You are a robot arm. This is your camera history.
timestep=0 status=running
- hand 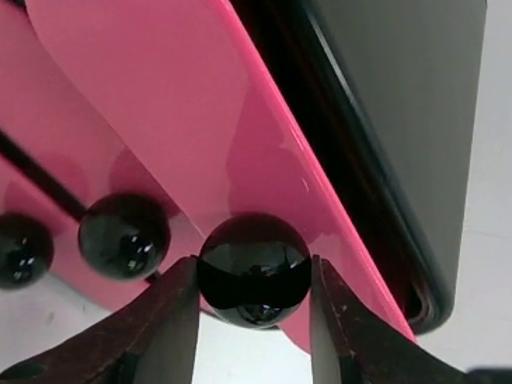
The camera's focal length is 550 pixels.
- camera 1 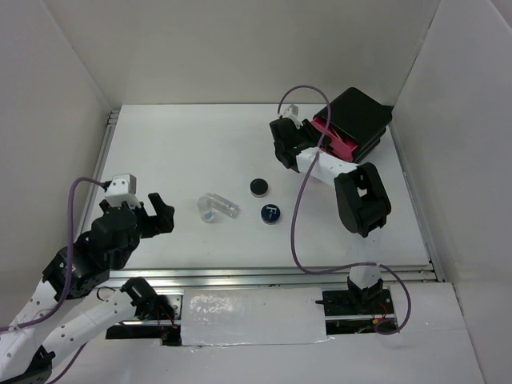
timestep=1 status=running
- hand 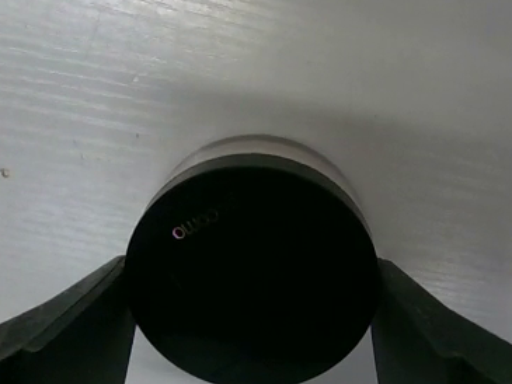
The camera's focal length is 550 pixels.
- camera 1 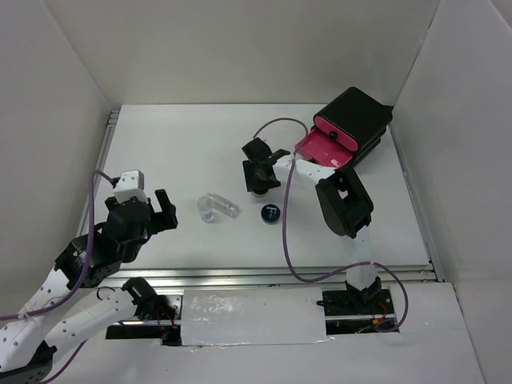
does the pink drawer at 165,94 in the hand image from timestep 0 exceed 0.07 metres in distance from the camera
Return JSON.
{"answer": true}

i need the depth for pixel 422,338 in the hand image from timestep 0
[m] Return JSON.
{"answer_m": 0.482}

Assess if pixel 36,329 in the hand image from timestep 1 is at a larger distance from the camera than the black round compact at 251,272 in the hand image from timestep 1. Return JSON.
{"answer": false}

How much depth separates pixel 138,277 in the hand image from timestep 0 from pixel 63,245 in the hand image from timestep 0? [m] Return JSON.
{"answer_m": 0.041}

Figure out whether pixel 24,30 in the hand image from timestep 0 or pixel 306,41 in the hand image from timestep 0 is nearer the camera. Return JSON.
{"answer": "pixel 306,41 in the hand image from timestep 0"}

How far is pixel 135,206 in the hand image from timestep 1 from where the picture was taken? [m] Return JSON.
{"answer_m": 0.157}

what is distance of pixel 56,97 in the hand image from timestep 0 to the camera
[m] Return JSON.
{"answer_m": 0.160}

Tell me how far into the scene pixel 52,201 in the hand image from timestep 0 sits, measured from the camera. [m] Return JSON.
{"answer_m": 0.209}

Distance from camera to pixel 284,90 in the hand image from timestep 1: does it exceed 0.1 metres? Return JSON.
{"answer": true}

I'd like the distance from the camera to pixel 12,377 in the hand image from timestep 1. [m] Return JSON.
{"answer_m": 0.077}

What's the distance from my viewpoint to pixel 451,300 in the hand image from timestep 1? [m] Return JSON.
{"answer_m": 0.161}

